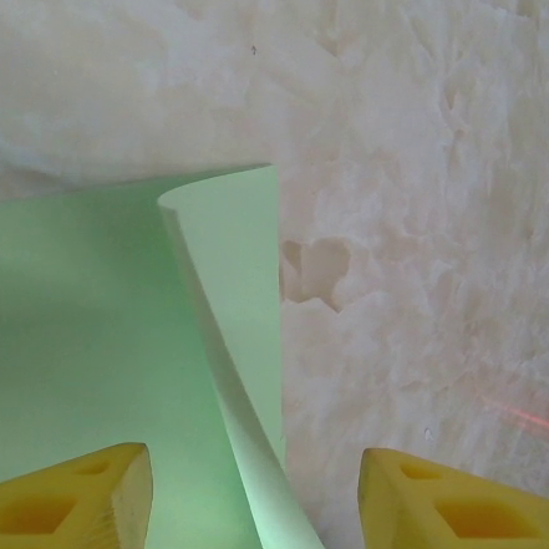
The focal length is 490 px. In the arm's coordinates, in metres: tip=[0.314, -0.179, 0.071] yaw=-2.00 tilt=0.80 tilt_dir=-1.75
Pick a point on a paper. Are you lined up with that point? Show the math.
Paper: pixel (76, 334)
Spot straight below the gripper: (108, 376)
Error right in the image: about -0.007 m
Error up in the image: about 0.015 m
Image right, in the arm's axes = (cos(yaw), sin(yaw)) = (cos(-2.00), sin(-2.00)) = (-0.416, -0.909)
Image up, in the arm's axes = (-sin(yaw), cos(yaw)) = (0.909, -0.416)
Move = error right * image right + error up * image up = -0.007 * (-0.416, -0.909) + 0.015 * (0.909, -0.416) = (0.017, 0.000) m
Target = tip + move = (0.314, -0.179) + (0.017, 0.000) = (0.331, -0.179) m
Length of the move = sqrt(0.017^2 + 0.000^2) = 0.017 m
Lined up (within 0.02 m)? 0.017 < 0.02, so yes
